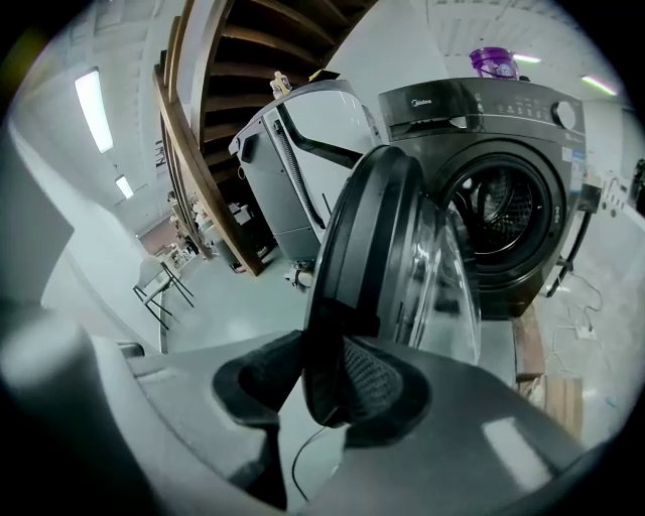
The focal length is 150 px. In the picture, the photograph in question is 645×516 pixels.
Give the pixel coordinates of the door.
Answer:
(388, 253)

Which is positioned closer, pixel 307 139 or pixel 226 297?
pixel 307 139

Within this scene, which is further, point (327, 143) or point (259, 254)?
point (259, 254)

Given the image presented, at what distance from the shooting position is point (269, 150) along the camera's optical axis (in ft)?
1.85

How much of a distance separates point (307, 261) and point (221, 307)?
3.468 ft

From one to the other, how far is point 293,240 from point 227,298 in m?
1.09

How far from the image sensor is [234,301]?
1.28 meters

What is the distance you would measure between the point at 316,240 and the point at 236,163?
1524 millimetres

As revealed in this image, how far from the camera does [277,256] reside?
1644mm

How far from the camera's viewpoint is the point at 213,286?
66.09 inches

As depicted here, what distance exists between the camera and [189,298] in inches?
66.09

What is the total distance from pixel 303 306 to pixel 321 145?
0.89m

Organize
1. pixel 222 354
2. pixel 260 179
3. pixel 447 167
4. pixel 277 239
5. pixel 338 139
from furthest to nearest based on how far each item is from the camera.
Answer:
1. pixel 277 239
2. pixel 260 179
3. pixel 338 139
4. pixel 447 167
5. pixel 222 354

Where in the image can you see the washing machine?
(504, 203)

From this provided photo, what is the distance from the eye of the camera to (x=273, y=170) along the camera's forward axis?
620mm

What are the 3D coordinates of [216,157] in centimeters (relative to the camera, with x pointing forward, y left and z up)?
(111.2, 104.4, 97.2)

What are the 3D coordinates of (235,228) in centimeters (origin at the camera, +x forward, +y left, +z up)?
(123.6, 80.6, 27.7)

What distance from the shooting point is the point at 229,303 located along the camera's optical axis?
4.197 ft

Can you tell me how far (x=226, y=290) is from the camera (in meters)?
1.48
